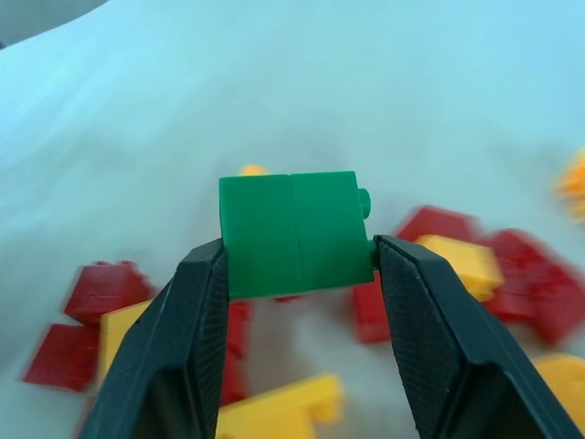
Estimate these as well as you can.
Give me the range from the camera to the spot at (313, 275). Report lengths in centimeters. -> 9.5 cm
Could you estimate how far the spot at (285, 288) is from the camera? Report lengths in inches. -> 3.7 in
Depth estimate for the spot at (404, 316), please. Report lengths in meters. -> 0.079 m
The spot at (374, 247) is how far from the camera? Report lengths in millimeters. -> 99 mm
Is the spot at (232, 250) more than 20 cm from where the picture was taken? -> Nope
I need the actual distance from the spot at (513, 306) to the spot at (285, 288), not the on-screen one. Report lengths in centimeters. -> 10.6 cm
